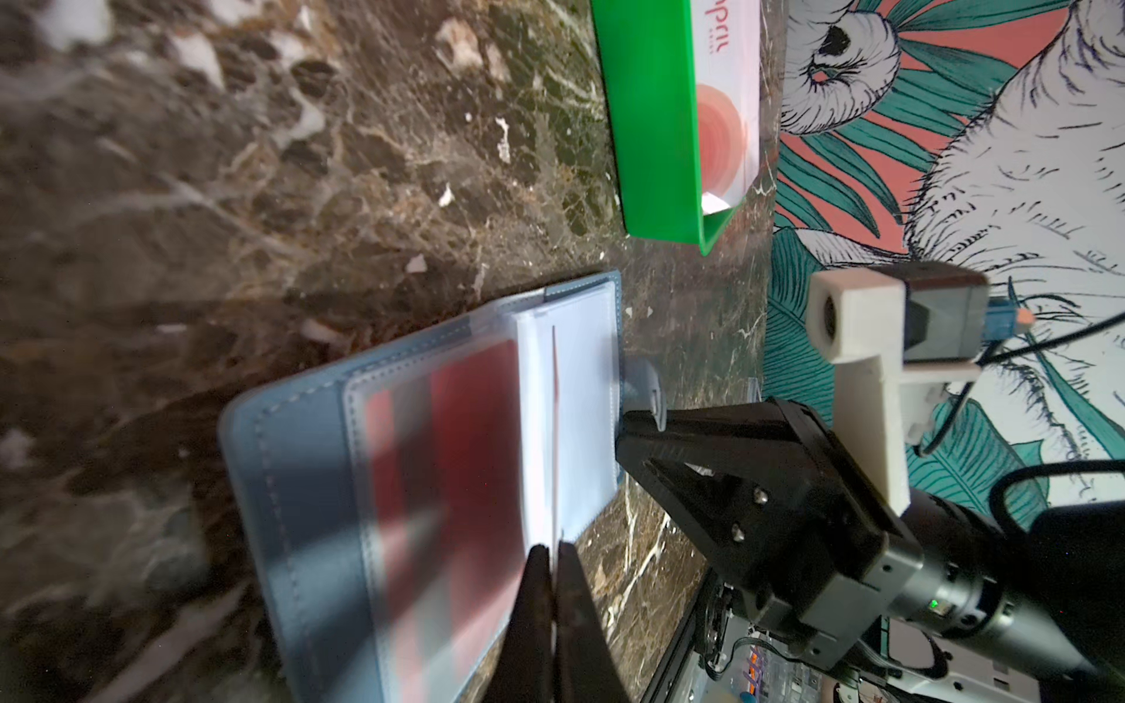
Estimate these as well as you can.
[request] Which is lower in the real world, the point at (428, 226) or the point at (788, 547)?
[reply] point at (428, 226)
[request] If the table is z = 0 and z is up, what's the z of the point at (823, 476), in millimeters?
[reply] 89
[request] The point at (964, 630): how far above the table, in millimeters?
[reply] 137
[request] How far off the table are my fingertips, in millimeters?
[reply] 37
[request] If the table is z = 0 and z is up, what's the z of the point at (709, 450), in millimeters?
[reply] 51
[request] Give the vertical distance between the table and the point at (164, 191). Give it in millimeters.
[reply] 0
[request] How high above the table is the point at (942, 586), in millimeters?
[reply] 128
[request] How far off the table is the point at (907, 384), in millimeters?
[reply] 111
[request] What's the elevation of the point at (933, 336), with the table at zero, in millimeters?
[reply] 115
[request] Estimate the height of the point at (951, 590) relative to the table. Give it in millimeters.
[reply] 130
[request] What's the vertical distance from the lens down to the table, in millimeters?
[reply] 88
